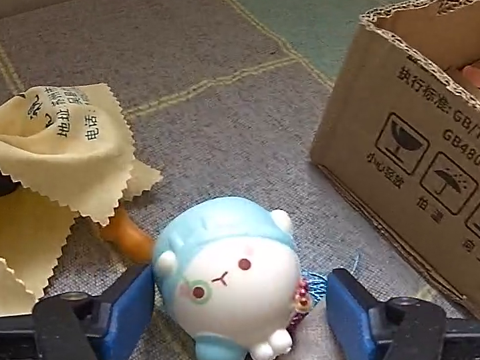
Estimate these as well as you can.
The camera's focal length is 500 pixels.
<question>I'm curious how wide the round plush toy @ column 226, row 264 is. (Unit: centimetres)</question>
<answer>3.8 centimetres.</answer>
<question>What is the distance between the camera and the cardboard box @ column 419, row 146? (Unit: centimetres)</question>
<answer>17.9 centimetres.</answer>
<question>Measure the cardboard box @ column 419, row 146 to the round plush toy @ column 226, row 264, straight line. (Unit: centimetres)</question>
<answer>9.4 centimetres.</answer>
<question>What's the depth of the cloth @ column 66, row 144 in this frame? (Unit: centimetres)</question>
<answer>16.3 centimetres.</answer>
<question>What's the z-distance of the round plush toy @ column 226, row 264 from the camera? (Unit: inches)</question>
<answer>4.9 inches.</answer>
